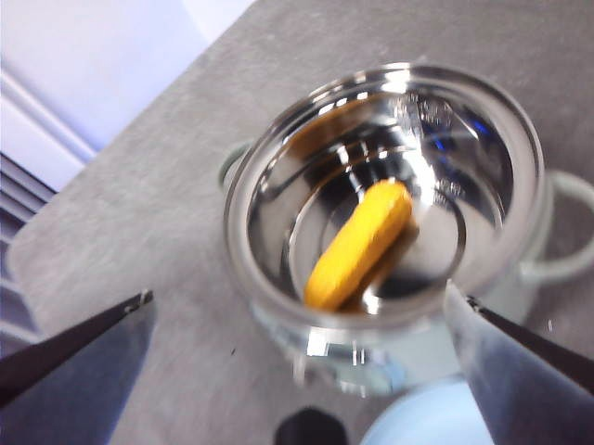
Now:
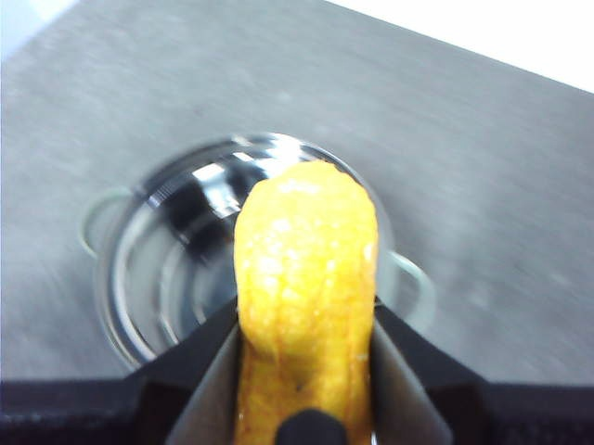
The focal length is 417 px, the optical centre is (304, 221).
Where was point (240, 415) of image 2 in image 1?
moved
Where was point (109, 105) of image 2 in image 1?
[258, 96]
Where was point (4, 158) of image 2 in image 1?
[175, 149]
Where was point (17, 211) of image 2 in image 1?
[180, 190]
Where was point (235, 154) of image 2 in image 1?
[355, 93]
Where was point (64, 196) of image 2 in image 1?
[217, 174]
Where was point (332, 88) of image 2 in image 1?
[479, 41]
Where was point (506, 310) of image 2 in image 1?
out of view
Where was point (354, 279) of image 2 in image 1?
moved
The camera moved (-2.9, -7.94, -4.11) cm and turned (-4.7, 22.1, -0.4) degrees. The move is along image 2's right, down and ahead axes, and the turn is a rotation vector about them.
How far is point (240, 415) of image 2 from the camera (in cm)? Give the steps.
In image 1: it moved, so can't triangulate
Depth by eye ≈ 10.1 cm
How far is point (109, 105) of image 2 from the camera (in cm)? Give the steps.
In image 1: (258, 96)
Lens distortion: small
With the camera's turn undone = (258, 96) rotated by (4.7, -22.1, 0.4) degrees = (75, 37)
Parallax in y = 37 − 105 = -68 px
Pixels from centre = 37 − 221 = -184 px
Depth = (focal length × move down − pixels from centre × move ahead) / parallax = (417 × (-7.94) − (-184) × (-4.11)) / (-68) = (-3310.98 − 756.24) / (-68) = -4067.22 / (-68) = 59.8 cm
